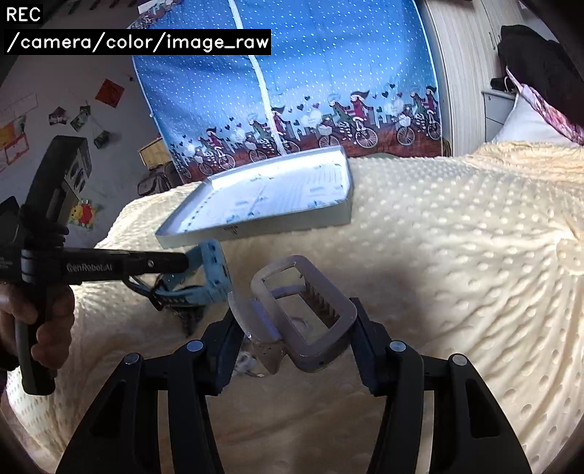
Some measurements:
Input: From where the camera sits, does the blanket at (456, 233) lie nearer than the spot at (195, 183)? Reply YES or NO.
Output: YES
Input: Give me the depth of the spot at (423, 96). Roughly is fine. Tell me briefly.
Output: Approximately 70 cm.
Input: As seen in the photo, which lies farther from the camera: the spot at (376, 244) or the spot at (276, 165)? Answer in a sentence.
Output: I'd go with the spot at (276, 165).
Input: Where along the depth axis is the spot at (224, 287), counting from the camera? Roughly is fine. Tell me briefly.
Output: About 17 cm from the camera.
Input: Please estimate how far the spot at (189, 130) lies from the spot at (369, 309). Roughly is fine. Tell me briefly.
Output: Close to 129 cm.
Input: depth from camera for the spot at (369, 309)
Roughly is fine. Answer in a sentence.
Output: Its depth is about 18 cm.
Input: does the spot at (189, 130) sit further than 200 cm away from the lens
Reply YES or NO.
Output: NO
